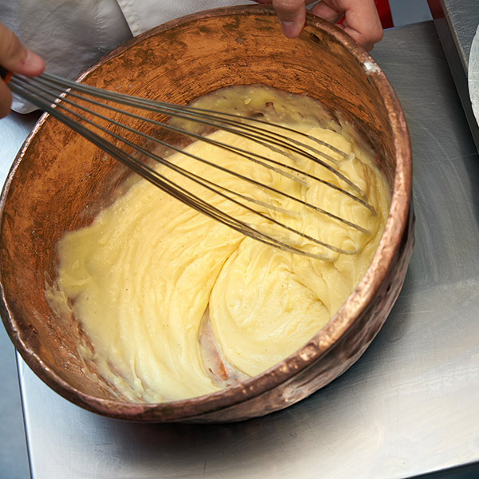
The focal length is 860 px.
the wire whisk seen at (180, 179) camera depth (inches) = 23.5
